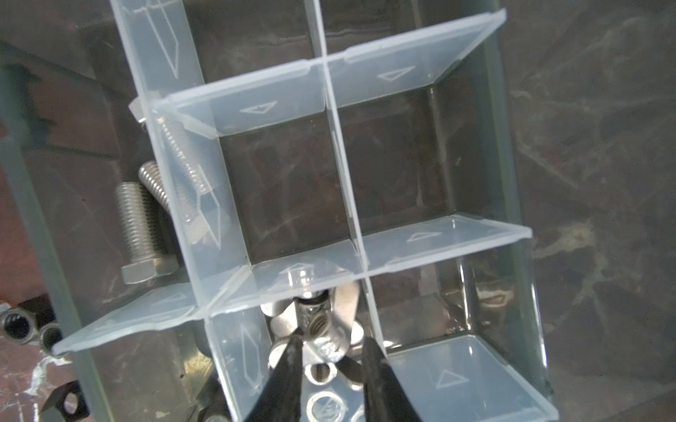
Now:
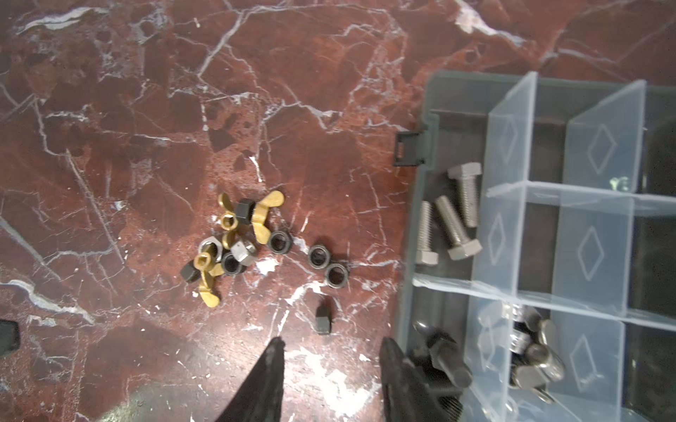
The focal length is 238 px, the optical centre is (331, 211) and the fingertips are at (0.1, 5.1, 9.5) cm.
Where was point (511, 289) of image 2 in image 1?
[195, 297]
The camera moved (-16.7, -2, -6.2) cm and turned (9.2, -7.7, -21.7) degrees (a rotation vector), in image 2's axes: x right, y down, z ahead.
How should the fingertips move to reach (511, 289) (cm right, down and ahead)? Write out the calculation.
In image 1: (195, 297)
Lens distortion: small
Corrected for the turn = (195, 297) rotated by (-9.2, 7.7, 21.7) degrees = (200, 283)
Shift in x = 200 − 511 = -311 px
Pixels from centre = 200 − 331 = -131 px
Depth = (focal length × move right − pixels from centre × move ahead) / shift = (238 × (-16.7) − (-131) × (-6.2)) / (-311) = (-3974.6 − 812.2) / (-311) = -4786.8 / (-311) = 15.4 cm
Right of the camera ≈ 11.7 cm
Down from the camera ≈ 4.7 cm
From the fingertips = (right, down, depth) − fingertips = (11.7, 4.7, 15.4) − (0.1, 5.1, 9.5) = (11.6, -0.4, 5.9) cm
Is that point where the fingertips would close? no
